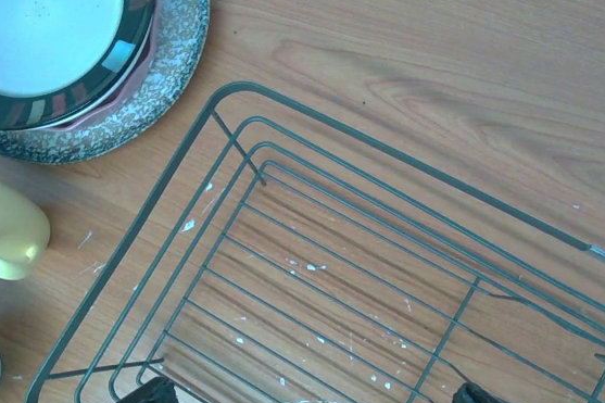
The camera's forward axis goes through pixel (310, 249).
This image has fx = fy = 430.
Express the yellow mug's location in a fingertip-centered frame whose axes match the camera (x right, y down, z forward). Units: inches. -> (-9.4, -2.0, 9.0)
